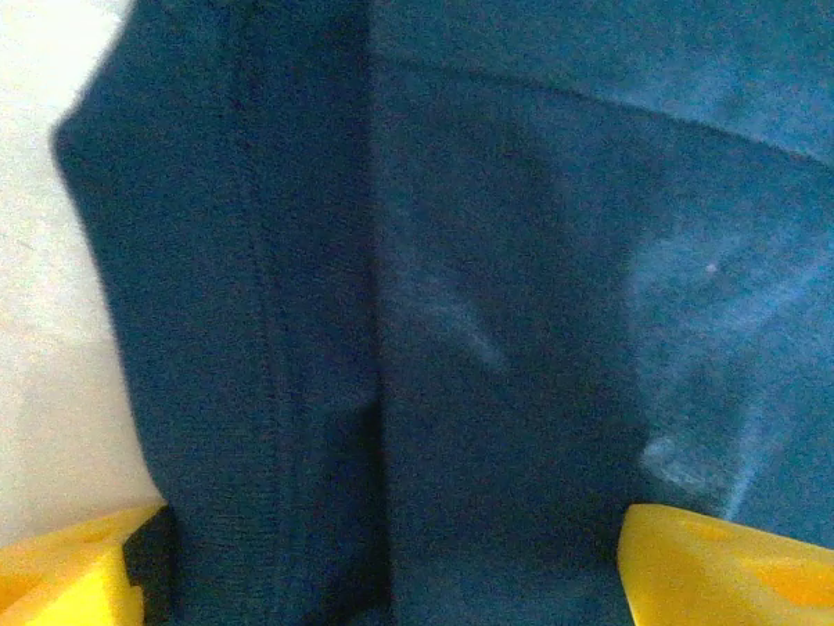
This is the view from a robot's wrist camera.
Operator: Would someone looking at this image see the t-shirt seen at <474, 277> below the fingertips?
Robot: no
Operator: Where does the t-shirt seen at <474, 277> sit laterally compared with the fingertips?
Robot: 1.0 centimeters to the right
